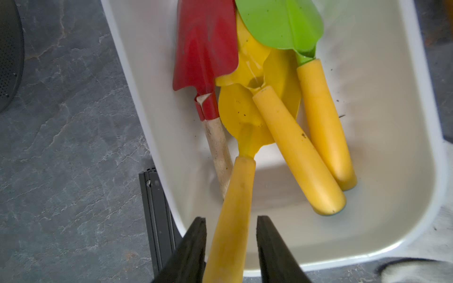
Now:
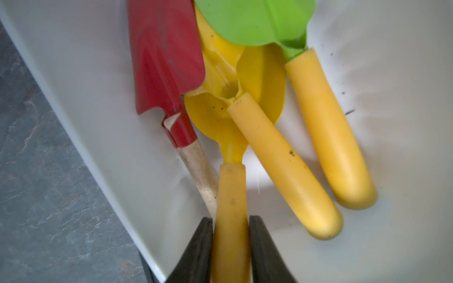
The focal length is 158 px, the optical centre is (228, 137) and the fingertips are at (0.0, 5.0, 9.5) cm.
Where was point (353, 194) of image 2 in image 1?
[339, 178]
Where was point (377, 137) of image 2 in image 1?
[360, 135]
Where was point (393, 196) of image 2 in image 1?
[369, 180]
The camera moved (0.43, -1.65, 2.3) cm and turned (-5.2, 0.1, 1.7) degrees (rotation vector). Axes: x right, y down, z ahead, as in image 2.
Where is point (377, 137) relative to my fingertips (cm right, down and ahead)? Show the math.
Same point in image 1: (360, 135)
Lens distortion: small
With the camera's turn undone = (360, 135) rotated by (5.2, -0.1, -1.7) degrees = (360, 117)
Parallax in y = 117 - 137 = -20 px
Pixels from centre = 117 - 137 = -20 px
Depth = (focal length · move down - pixels from centre · move ahead) / parallax = (158 · (-1.65) - (-20) · 2.3) / (-20) = (-260.7 - (-46)) / (-20) = -214.7 / (-20) = 10.7 cm
Right of the camera = (x - centre x) · depth / focal length = (377 - 228) · 10.7 / 158 = 10.1 cm
Down from the camera = (y - centre y) · depth / focal length = (137 - 137) · 10.7 / 158 = 0.0 cm
Offset = (right, down, depth) - fingertips = (10.1, 0.0, 10.7) - (0.0, 5.0, 9.5) = (10.1, -5.0, 1.2) cm
Between the fingers? no
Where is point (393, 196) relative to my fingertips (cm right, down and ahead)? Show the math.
Same point in image 1: (369, 180)
Lens distortion: small
With the camera's turn undone = (369, 180) rotated by (5.2, -0.1, -1.7) degrees = (367, 161)
Parallax in y = 161 - 196 = -35 px
Pixels from centre = 161 - 137 = 24 px
Depth = (focal length · move down - pixels from centre · move ahead) / parallax = (158 · (-1.65) - 24 · 2.3) / (-35) = (-260.7 - 55.2) / (-35) = -315.9 / (-35) = 9.0 cm
Right of the camera ≈ 9.4 cm
Down from the camera ≈ 3.2 cm
Offset = (right, down, depth) - fingertips = (9.4, 3.2, 9.0) - (0.0, 5.0, 9.5) = (9.4, -1.8, -0.5) cm
Between the fingers? no
